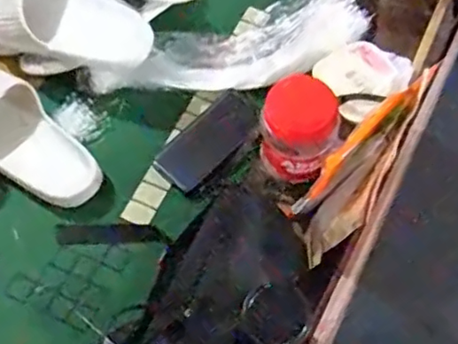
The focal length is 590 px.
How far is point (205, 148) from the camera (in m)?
0.805
